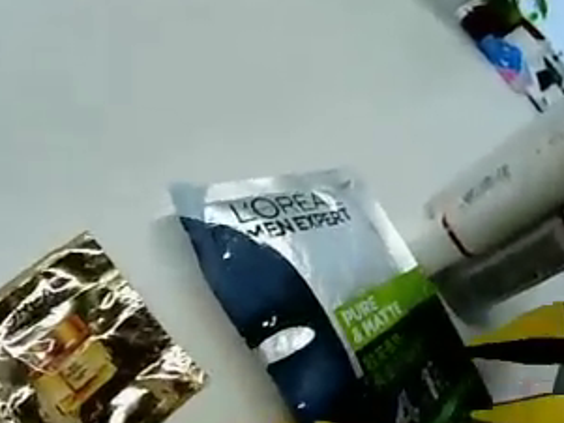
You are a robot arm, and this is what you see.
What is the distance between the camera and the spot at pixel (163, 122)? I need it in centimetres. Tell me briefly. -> Somewhere near 16.6 centimetres.
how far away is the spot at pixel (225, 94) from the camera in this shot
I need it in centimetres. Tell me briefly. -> Depth: 19.8 centimetres.
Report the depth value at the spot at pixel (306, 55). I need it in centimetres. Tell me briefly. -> Roughly 26.9 centimetres from the viewpoint.
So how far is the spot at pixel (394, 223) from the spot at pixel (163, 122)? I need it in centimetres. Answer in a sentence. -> My estimate is 13.0 centimetres.
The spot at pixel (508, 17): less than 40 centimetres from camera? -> No.
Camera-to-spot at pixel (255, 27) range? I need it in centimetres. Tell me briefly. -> Roughly 25.7 centimetres from the viewpoint.
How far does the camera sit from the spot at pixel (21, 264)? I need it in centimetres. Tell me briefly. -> Somewhere near 10.4 centimetres.
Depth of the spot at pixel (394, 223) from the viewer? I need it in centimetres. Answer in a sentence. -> The camera is 21.1 centimetres from the spot at pixel (394, 223).
